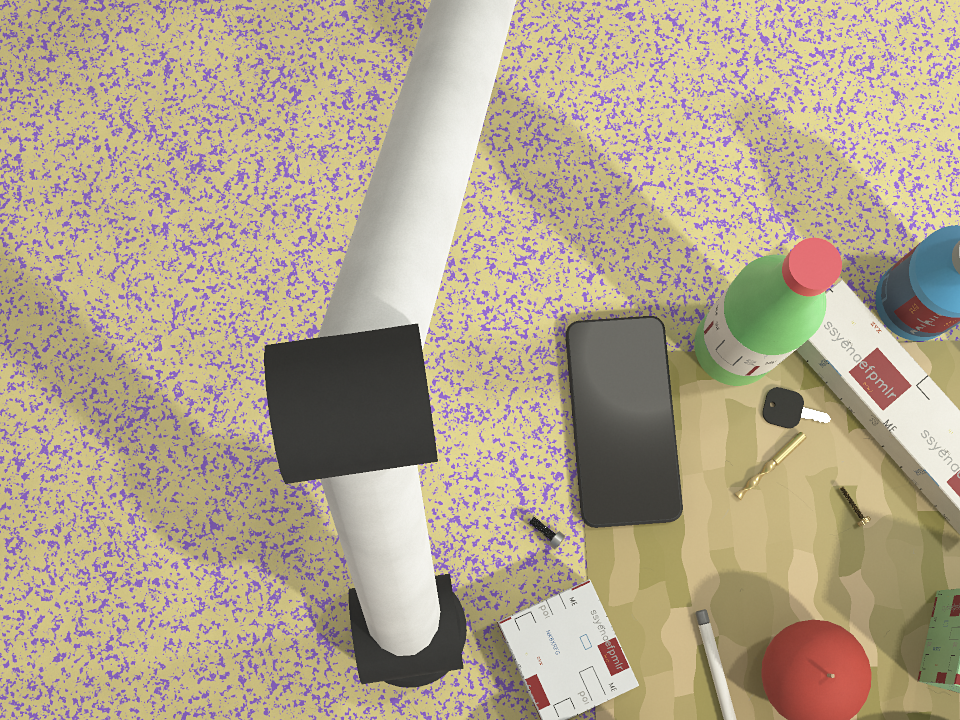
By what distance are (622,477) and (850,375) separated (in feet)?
0.563

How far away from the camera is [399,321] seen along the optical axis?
606 mm

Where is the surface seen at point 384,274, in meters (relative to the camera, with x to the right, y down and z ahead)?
(-0.041, -0.036, 0.618)

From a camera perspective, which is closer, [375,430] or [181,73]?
[375,430]

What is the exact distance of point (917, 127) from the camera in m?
1.077

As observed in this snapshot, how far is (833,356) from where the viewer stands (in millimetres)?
1003

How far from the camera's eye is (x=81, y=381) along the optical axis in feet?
3.375

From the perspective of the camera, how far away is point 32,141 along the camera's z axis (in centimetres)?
106.1

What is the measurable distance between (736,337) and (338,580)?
12.63 inches

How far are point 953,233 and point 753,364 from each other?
156 millimetres

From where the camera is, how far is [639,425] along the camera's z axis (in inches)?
40.20

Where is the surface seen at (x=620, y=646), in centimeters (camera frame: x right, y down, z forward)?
(9.4, 19.2, 97.3)

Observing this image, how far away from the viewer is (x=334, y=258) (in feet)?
3.442

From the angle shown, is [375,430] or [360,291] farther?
[360,291]

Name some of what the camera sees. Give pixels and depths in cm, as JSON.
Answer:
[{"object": "bolt", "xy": [547, 533], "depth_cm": 100.6}, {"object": "phone", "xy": [623, 422], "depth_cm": 102.1}]

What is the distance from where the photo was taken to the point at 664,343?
1033mm

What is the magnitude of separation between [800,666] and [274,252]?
1.519ft

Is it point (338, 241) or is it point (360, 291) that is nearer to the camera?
point (360, 291)
